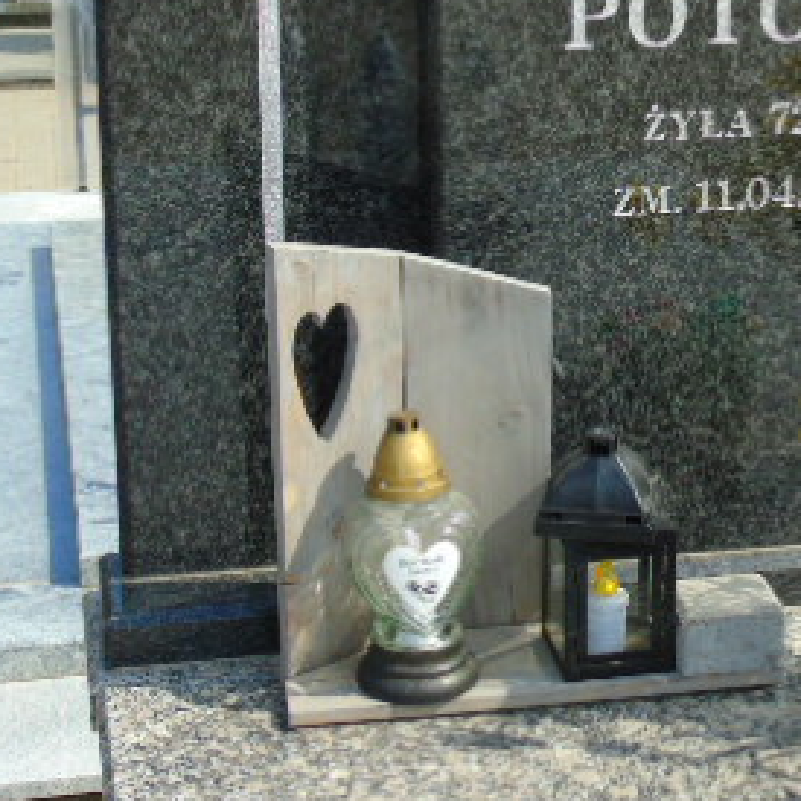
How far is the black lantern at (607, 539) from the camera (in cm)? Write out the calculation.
Edges: (599, 427), (615, 676)
True size ≈ 23.3 cm
Size in pixels = √((615 − 599)² + (676 − 427)²) = 250 px
Focal length ≈ 2480 px
Depth = focal length × true size ÷ size in pixels = 2480 × 23.3 ÷ 250 = 231.1 cm
